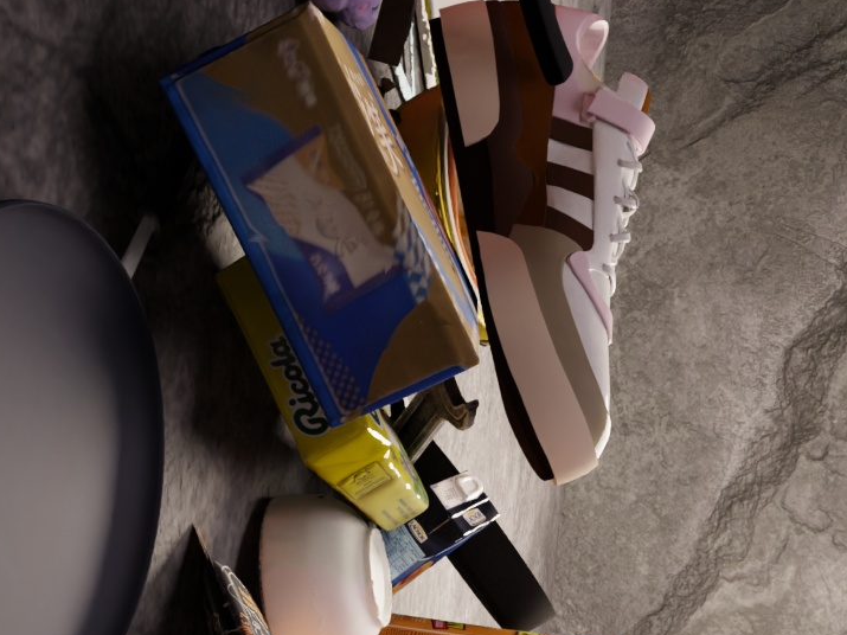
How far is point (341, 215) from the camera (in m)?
0.480
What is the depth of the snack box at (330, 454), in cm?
62.1
